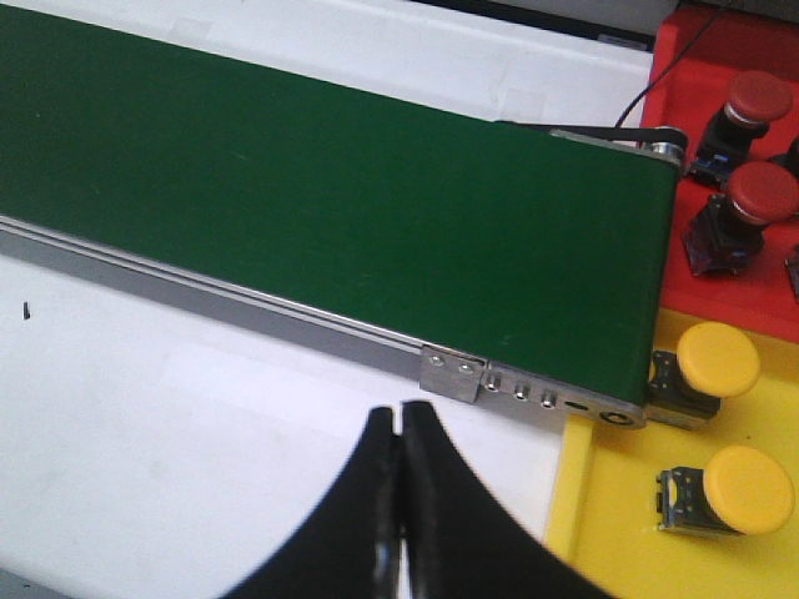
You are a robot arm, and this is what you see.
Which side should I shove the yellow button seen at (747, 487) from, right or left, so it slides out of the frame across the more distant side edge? right
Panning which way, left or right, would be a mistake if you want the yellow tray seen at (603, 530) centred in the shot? left
